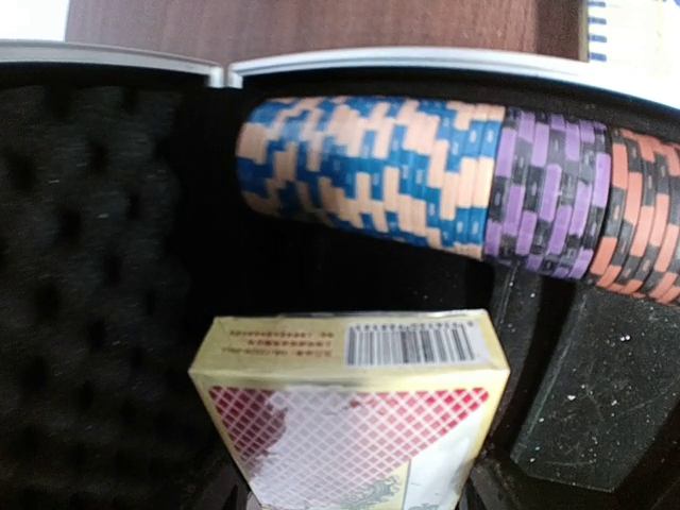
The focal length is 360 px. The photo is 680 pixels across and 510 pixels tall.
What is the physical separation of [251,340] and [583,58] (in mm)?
110

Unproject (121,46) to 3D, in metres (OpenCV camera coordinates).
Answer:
(-0.152, -0.146, 0.175)

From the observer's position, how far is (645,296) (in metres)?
0.065

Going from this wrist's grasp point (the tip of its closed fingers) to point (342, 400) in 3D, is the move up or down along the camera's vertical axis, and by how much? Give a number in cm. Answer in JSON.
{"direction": "up", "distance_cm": 2.7}

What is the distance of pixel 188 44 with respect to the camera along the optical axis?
14.8 cm

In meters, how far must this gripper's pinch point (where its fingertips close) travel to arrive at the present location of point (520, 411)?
0.069

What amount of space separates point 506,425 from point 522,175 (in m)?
0.105

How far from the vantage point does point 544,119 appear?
0.217 feet

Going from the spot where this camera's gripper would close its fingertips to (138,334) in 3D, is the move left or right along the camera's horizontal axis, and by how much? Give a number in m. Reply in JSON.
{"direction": "left", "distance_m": 0.072}

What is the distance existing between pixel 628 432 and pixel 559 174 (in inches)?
4.45

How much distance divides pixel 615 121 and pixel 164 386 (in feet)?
0.542

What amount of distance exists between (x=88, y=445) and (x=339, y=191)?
11.0 cm

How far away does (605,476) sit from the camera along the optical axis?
4.22 inches

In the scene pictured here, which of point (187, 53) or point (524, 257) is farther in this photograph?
point (187, 53)

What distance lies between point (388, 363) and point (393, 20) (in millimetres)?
111

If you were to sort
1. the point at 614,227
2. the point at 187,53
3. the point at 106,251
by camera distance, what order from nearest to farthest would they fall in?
the point at 614,227 → the point at 106,251 → the point at 187,53

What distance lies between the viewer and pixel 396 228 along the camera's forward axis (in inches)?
3.38

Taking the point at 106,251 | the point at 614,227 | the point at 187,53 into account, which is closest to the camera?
the point at 614,227

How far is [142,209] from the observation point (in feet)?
0.327

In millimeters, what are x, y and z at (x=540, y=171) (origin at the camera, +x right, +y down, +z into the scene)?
(38, -19, 63)

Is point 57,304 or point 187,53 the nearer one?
point 57,304

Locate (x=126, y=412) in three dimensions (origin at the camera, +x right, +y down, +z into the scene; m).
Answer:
(-0.077, 0.051, 0.101)

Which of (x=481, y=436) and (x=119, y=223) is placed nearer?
(x=481, y=436)

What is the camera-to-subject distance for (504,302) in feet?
0.363

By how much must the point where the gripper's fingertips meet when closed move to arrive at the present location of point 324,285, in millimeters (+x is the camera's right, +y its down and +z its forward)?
(-11, -45, 44)

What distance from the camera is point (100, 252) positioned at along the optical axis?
0.086 metres

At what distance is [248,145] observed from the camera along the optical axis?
0.093 metres
